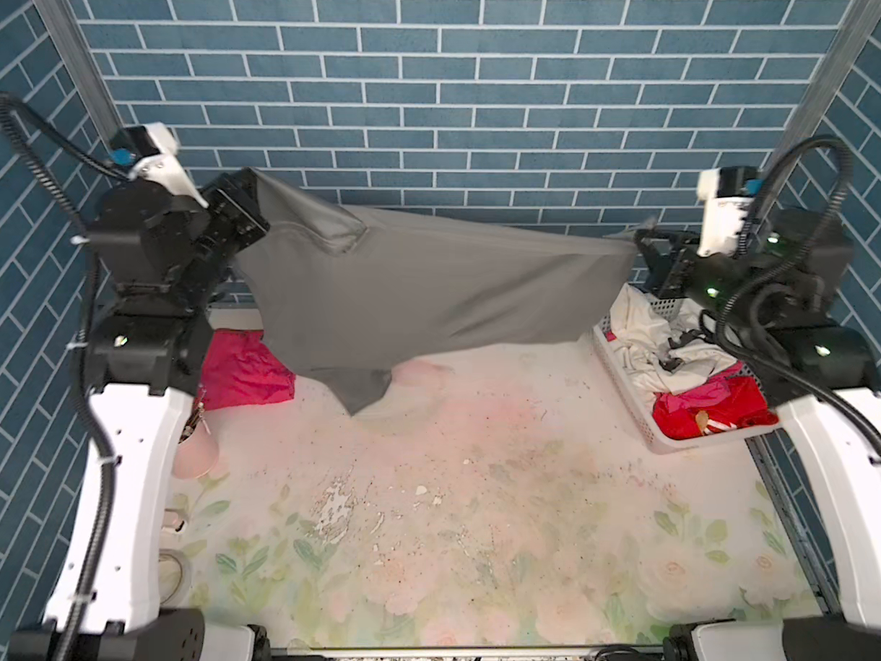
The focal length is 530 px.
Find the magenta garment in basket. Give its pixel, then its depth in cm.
(690, 397), 101.0 cm
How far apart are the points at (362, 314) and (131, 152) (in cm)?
42.5
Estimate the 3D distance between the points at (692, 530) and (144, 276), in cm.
89.6
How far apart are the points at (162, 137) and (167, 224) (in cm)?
13.8
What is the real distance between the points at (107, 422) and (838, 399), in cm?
57.8
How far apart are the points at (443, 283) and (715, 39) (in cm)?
58.6
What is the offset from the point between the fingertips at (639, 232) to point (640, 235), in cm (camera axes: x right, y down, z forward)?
-0.2, 0.5, -0.6
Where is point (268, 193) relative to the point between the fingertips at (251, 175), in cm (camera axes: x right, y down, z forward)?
1.4, 1.6, 1.8
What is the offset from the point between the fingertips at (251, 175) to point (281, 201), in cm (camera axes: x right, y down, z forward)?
2.9, 2.5, 1.9
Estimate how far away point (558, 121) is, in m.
0.93
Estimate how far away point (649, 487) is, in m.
0.96
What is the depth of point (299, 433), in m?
1.02
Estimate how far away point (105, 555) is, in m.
0.39
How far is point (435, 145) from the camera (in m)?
0.96
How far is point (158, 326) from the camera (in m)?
0.44
